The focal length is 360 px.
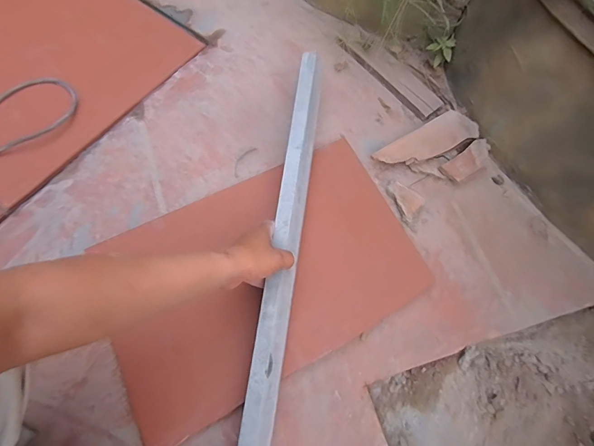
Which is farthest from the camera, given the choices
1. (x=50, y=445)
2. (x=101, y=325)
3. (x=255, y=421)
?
(x=50, y=445)

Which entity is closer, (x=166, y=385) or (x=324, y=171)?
(x=166, y=385)

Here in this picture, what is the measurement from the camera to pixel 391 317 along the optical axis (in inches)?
23.55

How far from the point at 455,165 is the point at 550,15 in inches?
9.93

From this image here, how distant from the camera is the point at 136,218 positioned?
63.8 centimetres

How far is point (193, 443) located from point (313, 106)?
565mm

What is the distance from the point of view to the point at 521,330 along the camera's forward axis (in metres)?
0.612

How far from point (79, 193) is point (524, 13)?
78.7 cm

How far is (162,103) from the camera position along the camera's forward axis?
0.722 metres

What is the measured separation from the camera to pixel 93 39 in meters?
0.832

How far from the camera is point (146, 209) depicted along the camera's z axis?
64.5 cm

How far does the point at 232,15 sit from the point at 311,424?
841mm

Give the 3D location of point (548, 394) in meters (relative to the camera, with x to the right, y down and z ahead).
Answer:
(0.423, 0.288, 0.609)

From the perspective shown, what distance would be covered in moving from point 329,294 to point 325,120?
1.124ft

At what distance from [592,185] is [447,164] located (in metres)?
0.215

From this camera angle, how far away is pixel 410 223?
2.143 feet

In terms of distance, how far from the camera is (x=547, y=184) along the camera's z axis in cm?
62.3

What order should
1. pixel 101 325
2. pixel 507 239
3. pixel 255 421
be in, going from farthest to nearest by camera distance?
pixel 507 239, pixel 255 421, pixel 101 325

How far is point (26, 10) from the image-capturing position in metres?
0.827

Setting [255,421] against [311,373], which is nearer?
[255,421]

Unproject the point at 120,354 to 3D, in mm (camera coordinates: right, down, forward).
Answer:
(-273, 203, 560)

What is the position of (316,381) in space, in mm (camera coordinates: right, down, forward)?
(30, 243, 554)

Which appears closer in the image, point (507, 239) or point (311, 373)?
point (311, 373)
